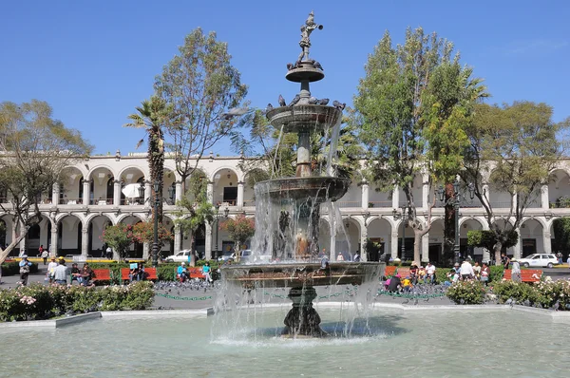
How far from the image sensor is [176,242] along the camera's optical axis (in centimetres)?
4134

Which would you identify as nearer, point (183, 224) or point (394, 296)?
point (394, 296)

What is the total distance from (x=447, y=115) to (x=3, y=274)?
21.9 m

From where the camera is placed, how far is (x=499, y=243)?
30062 mm

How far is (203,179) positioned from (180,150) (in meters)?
5.70

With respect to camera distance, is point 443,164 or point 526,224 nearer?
point 443,164

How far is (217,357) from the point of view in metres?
8.07

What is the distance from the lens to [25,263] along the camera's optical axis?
2008 centimetres

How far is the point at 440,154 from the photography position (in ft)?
81.3

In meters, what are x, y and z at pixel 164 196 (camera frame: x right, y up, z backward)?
(-9.49, -0.56, -46.91)

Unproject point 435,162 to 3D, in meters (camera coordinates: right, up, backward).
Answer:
(6.27, 1.09, -24.75)

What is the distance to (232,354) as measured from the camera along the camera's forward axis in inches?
327

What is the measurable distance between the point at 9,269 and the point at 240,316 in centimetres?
1950

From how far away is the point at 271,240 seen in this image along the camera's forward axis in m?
10.6

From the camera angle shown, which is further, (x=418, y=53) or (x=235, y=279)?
(x=418, y=53)

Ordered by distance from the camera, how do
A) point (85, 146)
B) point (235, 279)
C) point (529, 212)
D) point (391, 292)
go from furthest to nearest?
point (529, 212) → point (85, 146) → point (391, 292) → point (235, 279)

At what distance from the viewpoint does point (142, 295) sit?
13375 mm

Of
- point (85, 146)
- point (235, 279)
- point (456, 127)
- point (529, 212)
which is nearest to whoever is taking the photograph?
point (235, 279)

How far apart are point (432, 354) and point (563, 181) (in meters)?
39.7

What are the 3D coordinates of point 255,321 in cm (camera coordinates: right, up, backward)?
(-60, -266, -1191)

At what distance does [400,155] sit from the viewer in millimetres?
25844

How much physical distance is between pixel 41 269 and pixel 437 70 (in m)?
23.9

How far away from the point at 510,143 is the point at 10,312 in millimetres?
23370
